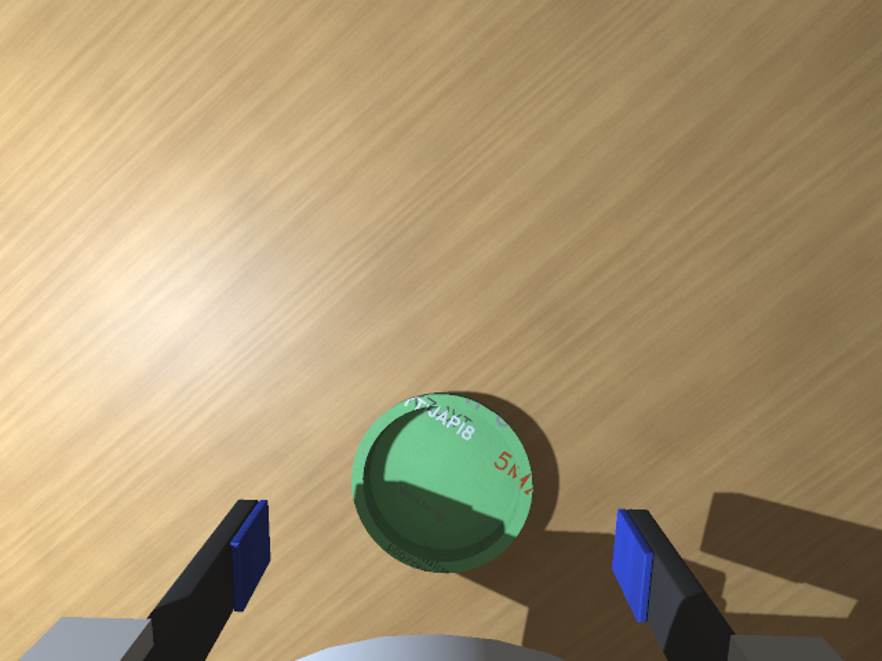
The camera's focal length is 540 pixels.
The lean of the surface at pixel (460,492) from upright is 90 deg.
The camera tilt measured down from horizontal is 84 deg.
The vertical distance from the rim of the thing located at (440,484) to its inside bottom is 0.008 m.
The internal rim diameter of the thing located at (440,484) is 0.053 m.
